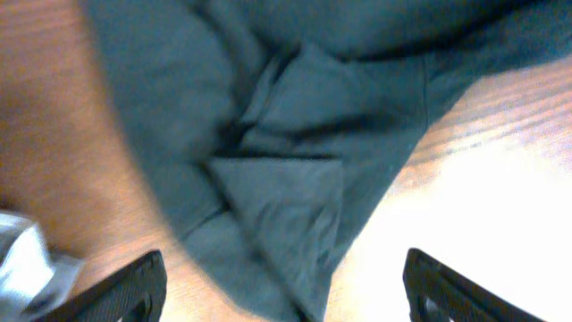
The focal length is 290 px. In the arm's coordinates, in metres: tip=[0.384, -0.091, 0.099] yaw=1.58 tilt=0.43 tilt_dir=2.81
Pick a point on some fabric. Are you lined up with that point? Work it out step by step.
Fabric: pixel (282, 95)
Where the gripper would land: (261, 202)
Error right in the picture ~ 0.014 m
Error up in the picture ~ 0.074 m
Picture right, in the arm's axes = (cos(yaw), sin(yaw)) = (cos(1.58), sin(1.58)) = (-0.009, 1.000)
Picture up, in the arm's axes = (-sin(yaw), cos(yaw)) = (-1.000, -0.009)
Move = error right * picture right + error up * picture up = 0.014 * (-0.009, 1.000) + 0.074 * (-1.000, -0.009) = (-0.074, 0.013) m
New position = tip + move = (0.384, -0.091) + (-0.074, 0.013) = (0.310, -0.078) m
Distance to move = sqrt((-0.074)**2 + 0.013**2) = 0.075 m
Lined up (within 0.02 m)? 0.075 >= 0.02, so no
